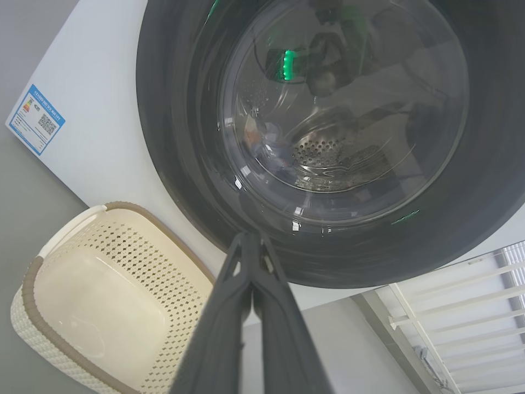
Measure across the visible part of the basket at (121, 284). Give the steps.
Physical size ≈ 23.1 cm
Endpoints: (71, 376), (158, 220)
Apparent size = √((158 - 71)² + (376 - 220)²) = 179 px
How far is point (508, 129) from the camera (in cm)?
27.0
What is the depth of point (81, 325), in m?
0.402
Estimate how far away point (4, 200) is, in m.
0.393
